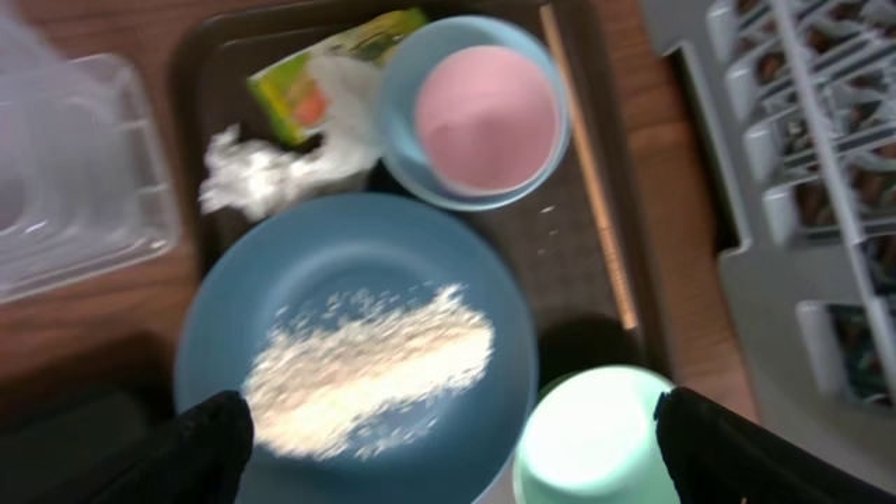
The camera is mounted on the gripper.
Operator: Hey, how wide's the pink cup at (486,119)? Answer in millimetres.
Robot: Looks like 73 mm.
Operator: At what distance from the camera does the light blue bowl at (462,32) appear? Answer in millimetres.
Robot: It's 281 mm away.
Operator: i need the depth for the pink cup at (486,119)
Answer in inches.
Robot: 9.2 in from the camera.
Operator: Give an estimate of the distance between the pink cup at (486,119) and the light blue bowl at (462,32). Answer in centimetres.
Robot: About 8.3 cm.
